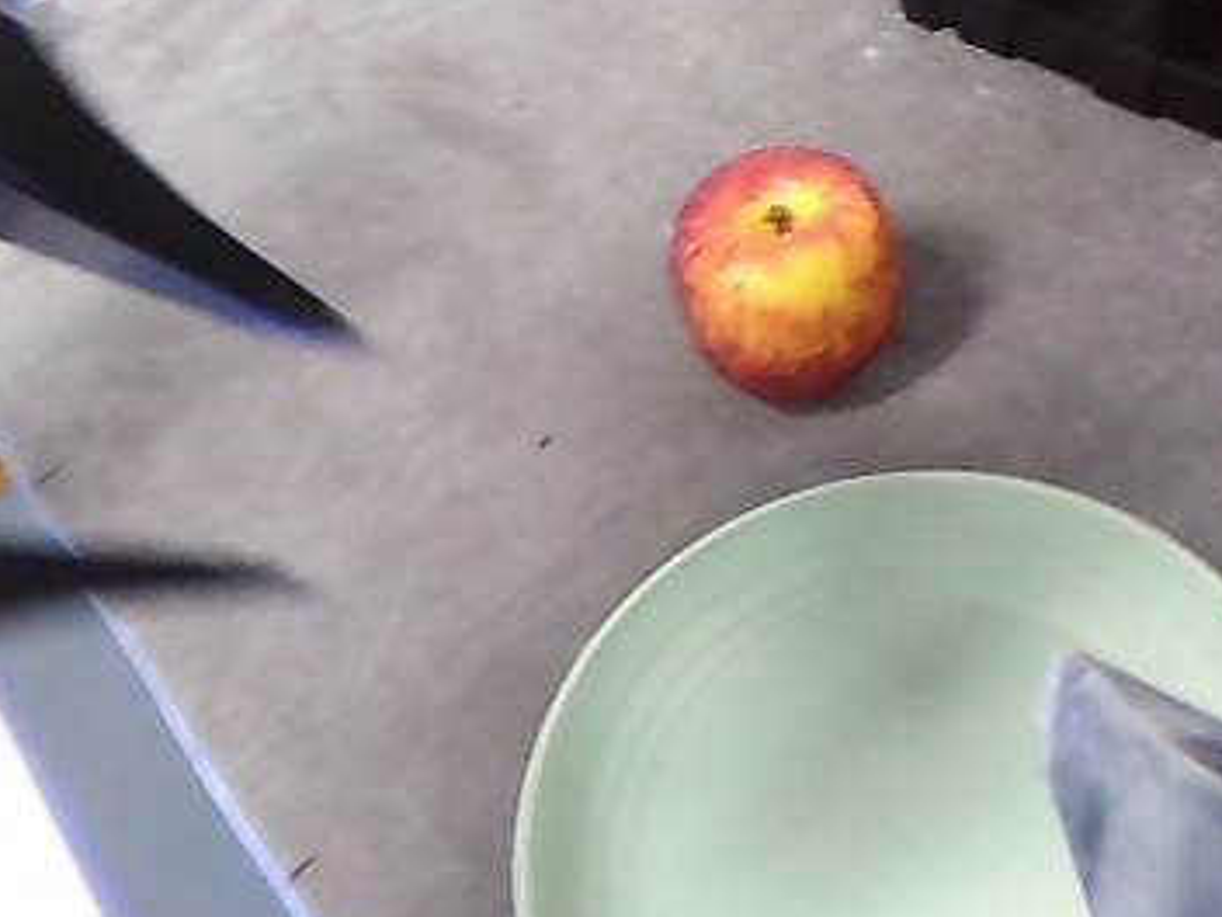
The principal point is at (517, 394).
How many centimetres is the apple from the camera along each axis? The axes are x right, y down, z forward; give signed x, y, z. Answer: (7.9, -4.4, 46.0)
